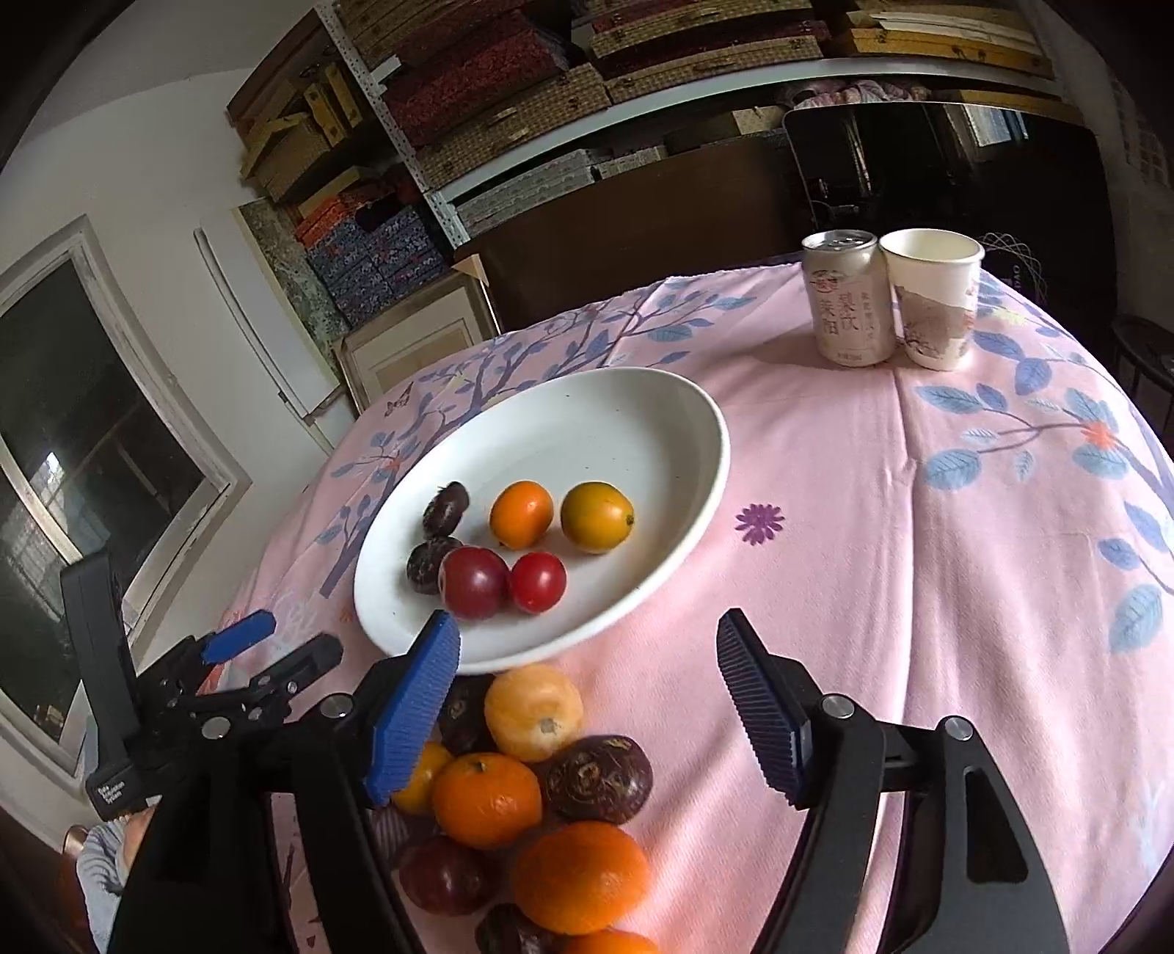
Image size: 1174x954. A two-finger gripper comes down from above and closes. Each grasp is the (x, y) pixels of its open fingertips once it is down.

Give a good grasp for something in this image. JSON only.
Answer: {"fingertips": [[476, 543], [595, 498]]}

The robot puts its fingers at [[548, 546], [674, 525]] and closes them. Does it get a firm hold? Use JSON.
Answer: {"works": true}

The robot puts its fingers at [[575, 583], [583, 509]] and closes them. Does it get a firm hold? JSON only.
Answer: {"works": false, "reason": "blocked"}

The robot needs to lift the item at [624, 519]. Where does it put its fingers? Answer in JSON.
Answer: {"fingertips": [[561, 548], [656, 519]]}

